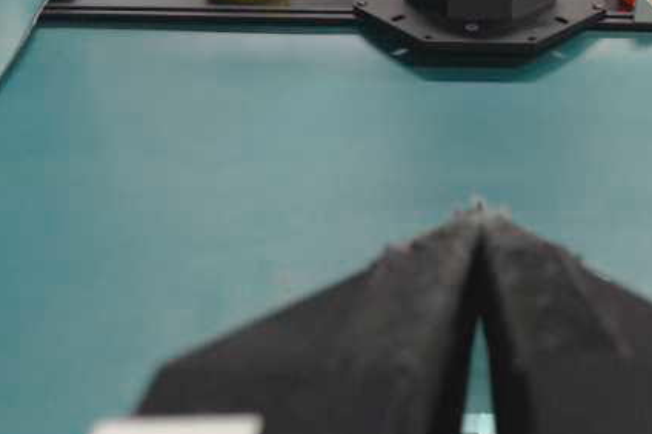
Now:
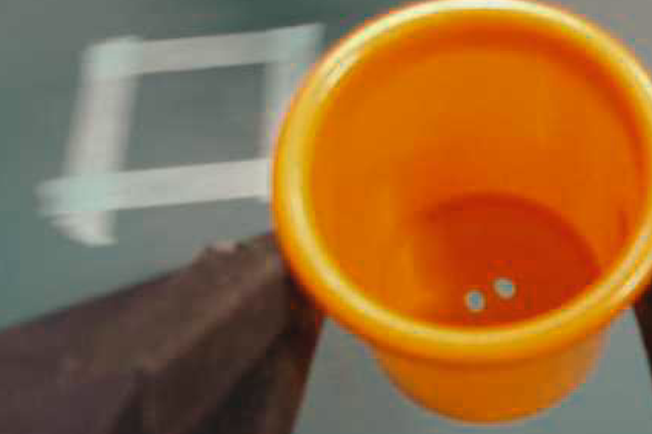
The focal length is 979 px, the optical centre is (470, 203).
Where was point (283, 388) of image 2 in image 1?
on the gripper
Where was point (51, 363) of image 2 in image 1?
on the gripper
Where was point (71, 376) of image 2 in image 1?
on the gripper
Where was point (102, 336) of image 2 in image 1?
on the gripper
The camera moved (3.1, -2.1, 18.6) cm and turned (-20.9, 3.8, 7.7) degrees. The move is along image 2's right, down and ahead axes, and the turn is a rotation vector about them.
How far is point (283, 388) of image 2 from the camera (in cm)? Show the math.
Match in image 1: it moves with the camera, so can't triangulate
Depth ≈ 14.4 cm
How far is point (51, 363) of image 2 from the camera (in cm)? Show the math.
Match in image 1: it moves with the camera, so can't triangulate
Depth ≈ 9.6 cm
